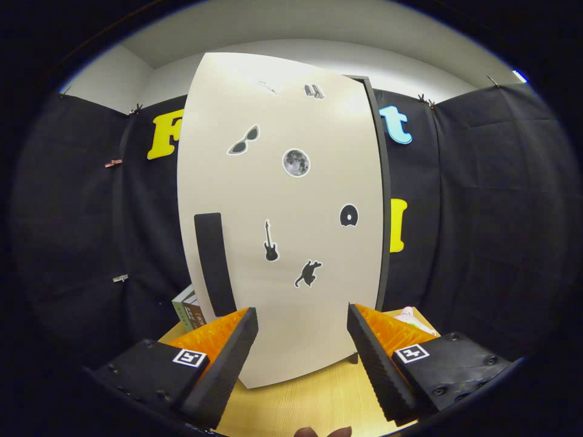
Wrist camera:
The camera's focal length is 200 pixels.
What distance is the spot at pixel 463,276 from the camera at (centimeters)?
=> 72.5 centimeters
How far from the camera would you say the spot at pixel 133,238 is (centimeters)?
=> 76.0 centimeters
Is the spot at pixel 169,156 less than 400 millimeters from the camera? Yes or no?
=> no
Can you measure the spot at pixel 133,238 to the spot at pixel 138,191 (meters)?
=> 0.268 meters
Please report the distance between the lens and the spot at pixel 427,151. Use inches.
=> 35.3 inches
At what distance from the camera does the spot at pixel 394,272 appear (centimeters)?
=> 97.9 centimeters
